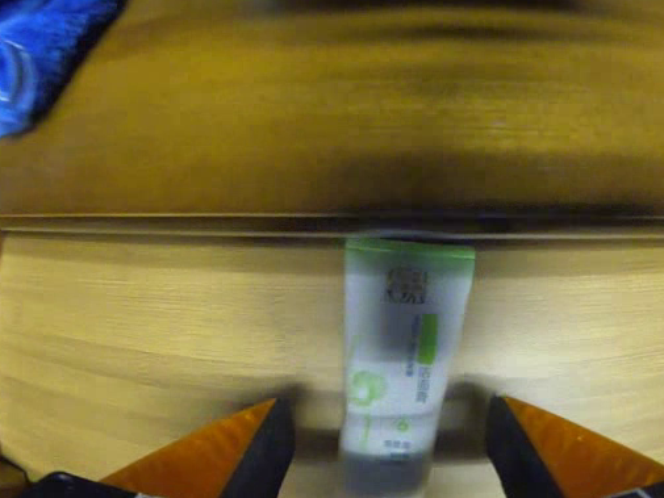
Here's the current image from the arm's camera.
Measure the straight-line distance from the point at (76, 17) to the point at (260, 137).
(1) 1.6 inches (2) 3.2 inches
2
Please estimate how far the point at (188, 147) lies from the point at (28, 271).
(1) 7.8 inches (2) 4.9 inches (3) 1.9 inches (4) 3.1 inches
1
whether the point at (28, 271) is farther from the viewer than the point at (76, 17)
(1) Yes (2) No
1
Has the point at (208, 42) got more than 9 inches of space between it and the camera?
(1) Yes (2) No
2
